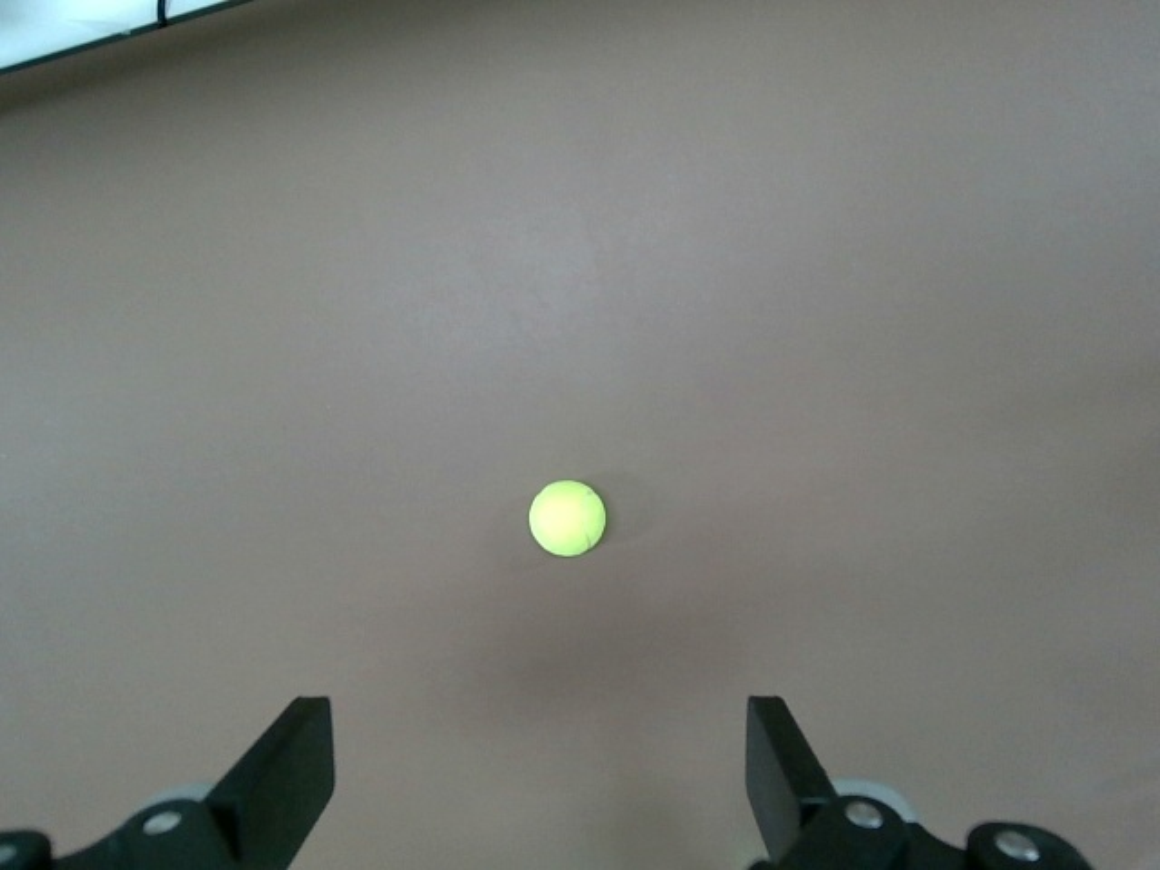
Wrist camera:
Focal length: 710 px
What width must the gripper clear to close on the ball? approx. 6.7 cm
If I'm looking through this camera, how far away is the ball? approx. 59.5 cm
